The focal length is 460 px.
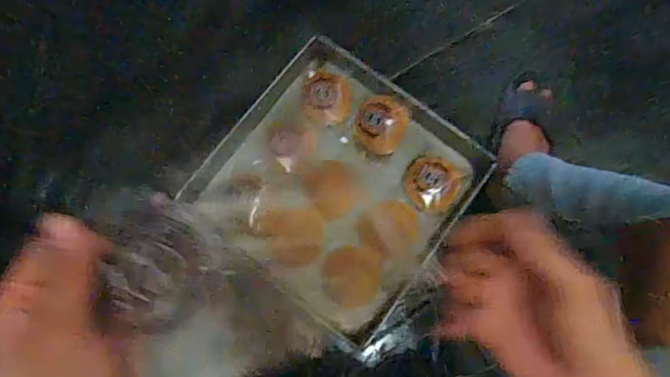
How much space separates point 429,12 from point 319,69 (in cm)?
23.3

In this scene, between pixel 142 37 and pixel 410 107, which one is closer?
pixel 142 37

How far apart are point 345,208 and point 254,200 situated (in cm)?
17.2

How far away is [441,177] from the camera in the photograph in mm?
842

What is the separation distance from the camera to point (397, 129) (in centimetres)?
89.4

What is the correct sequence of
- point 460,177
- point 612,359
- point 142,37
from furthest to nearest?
point 460,177
point 142,37
point 612,359

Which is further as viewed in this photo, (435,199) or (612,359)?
(435,199)

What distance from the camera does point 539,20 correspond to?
32.36 inches

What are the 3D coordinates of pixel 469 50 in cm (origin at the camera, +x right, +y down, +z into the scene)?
(25.5, -26.2, 87.0)

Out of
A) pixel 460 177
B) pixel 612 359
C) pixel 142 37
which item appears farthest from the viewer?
pixel 460 177

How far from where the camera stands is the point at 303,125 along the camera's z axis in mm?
883

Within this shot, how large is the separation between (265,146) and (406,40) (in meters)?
0.337

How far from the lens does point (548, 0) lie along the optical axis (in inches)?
31.83

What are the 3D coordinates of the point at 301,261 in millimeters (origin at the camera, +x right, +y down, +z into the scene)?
(-62, 133, 841)

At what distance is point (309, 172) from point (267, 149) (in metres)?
0.091

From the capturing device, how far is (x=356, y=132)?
2.902ft

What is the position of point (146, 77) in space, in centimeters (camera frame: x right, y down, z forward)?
(-33.4, -19.7, 80.9)

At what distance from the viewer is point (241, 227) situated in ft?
2.700

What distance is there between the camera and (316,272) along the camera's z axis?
33.06 inches

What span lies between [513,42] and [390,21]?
0.758ft

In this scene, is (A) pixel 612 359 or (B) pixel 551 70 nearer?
(A) pixel 612 359

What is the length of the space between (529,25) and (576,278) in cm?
68.2

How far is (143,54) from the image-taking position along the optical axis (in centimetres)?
80.2
